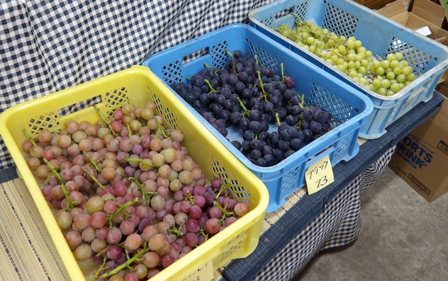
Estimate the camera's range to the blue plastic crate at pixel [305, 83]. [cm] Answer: 106 centimeters
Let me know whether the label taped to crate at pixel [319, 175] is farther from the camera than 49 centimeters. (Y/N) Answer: Y
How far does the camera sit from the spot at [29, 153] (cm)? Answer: 88 centimeters
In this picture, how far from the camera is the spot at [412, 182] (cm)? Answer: 153 centimeters
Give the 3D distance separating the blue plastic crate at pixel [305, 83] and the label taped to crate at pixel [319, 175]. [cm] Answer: 25 centimeters
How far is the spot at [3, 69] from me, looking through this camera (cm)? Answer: 84 centimeters
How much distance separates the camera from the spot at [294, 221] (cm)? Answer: 88 centimeters
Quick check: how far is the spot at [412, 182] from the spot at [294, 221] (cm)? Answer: 83 centimeters
